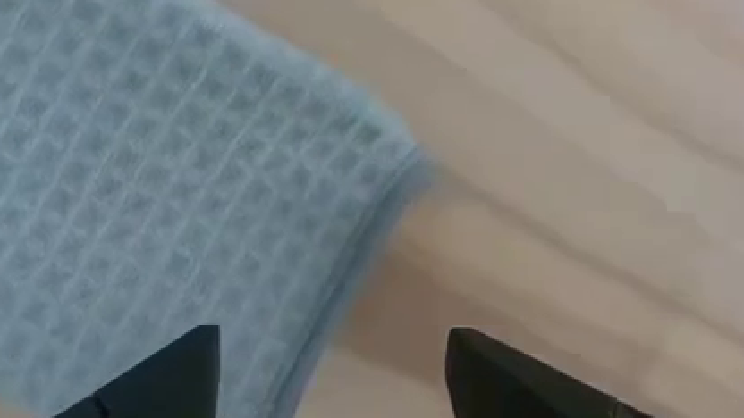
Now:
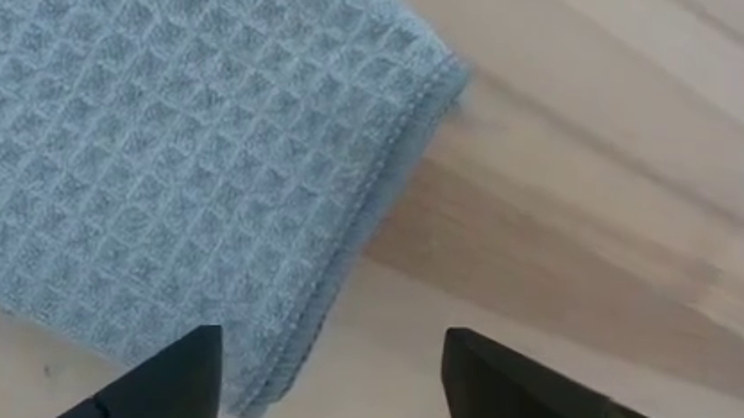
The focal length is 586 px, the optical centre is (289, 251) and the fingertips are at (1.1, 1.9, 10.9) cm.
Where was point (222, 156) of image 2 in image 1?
[199, 243]
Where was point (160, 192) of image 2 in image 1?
[138, 278]
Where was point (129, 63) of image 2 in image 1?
[108, 155]
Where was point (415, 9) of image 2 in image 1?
[383, 103]
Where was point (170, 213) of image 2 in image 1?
[149, 299]
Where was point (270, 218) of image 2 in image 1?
[247, 303]
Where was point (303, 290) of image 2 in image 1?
[279, 371]
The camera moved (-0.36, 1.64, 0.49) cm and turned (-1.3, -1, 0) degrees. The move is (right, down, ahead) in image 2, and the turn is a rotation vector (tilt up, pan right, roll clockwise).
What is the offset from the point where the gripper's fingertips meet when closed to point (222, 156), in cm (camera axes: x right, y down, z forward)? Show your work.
In image 1: (199, 243)
Lens distortion: small
Corrected for the turn = (199, 243) rotated by (1.3, 1, 0) degrees = (209, 230)
Parallax in y = 230 − 156 = 74 px
Pixels from centre = 230 − 251 = -21 px
Depth = (focal length × move down − pixels from centre × move ahead) ÷ parallax = (586 × 1.64 − (-21) × 0.49) ÷ 74 = (961.04 − (-10.29)) ÷ 74 = 971.33 ÷ 74 = 13.1 cm
Right of the camera = (x − centre x) × depth ÷ focal length = (222 − 289) × 13.1 ÷ 586 = -1.5 cm
Down from the camera = (y − centre y) × depth ÷ focal length = (156 − 251) × 13.1 ÷ 586 = -2.1 cm
From the fingertips = (right, down, depth) − fingertips = (-1.5, -2.1, 13.1) − (1.1, 1.9, 10.9) = (-2.6, -4.0, 2.2) cm
Would the fingertips close on that exact spot? no
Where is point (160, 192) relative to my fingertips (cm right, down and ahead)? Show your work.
In image 1: (138, 278)
Lens distortion: small
Corrected for the turn = (138, 278) rotated by (1.3, 1, 0) degrees = (149, 265)
Parallax in y = 265 − 192 = 73 px
Pixels from centre = 265 − 251 = 14 px
Depth = (focal length × move down − pixels from centre × move ahead) ÷ parallax = (586 × 1.64 − 14 × 0.49) ÷ 73 = (961.04 − 6.86) ÷ 73 = 954.18 ÷ 73 = 13.1 cm
Right of the camera = (x − centre x) × depth ÷ focal length = (160 − 289) × 13.1 ÷ 586 = -2.9 cm
Down from the camera = (y − centre y) × depth ÷ focal length = (192 − 251) × 13.1 ÷ 586 = -1.3 cm
From the fingertips = (right, down, depth) − fingertips = (-2.9, -1.3, 13.1) − (1.1, 1.9, 10.9) = (-4.0, -3.2, 2.2) cm
Would the fingertips close on that exact spot? no
